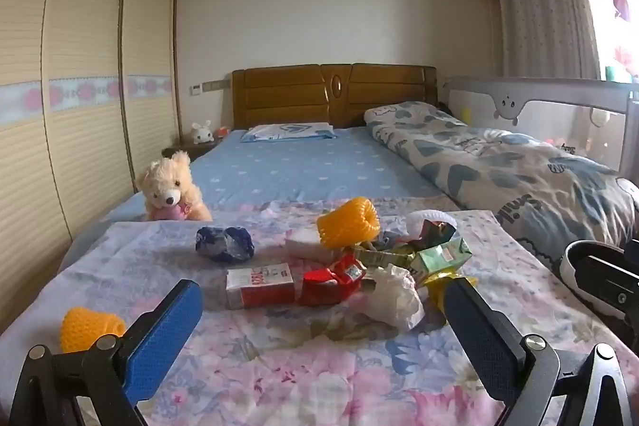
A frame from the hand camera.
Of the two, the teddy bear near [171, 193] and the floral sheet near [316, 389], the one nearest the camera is the floral sheet.
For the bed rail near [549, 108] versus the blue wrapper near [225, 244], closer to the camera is the blue wrapper.
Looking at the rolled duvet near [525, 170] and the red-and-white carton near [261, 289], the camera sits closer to the red-and-white carton.
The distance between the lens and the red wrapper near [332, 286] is 12.7 inches.
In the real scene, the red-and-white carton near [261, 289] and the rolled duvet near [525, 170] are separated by 32.5 inches, point to point.
